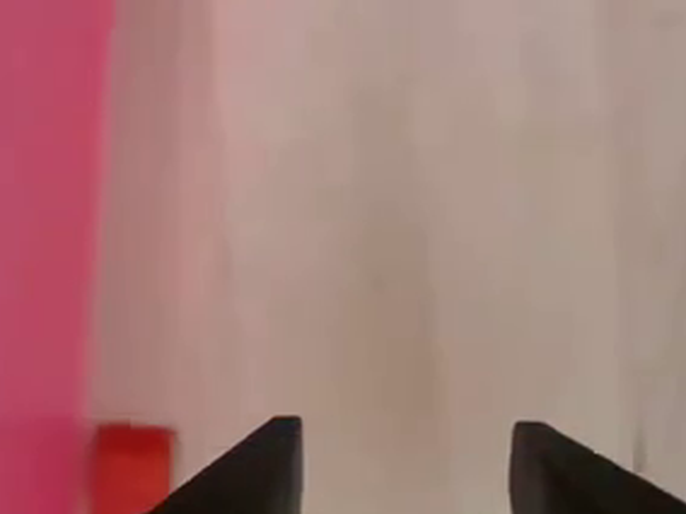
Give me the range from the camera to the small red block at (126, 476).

20.0 cm.

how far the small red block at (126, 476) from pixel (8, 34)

11.7 cm.

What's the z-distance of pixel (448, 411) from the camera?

20.4 cm.

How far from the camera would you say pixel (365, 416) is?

20.3 cm.

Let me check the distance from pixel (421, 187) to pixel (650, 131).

6.1 cm.

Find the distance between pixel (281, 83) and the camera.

20.3 cm.

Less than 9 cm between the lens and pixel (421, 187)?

Nope.

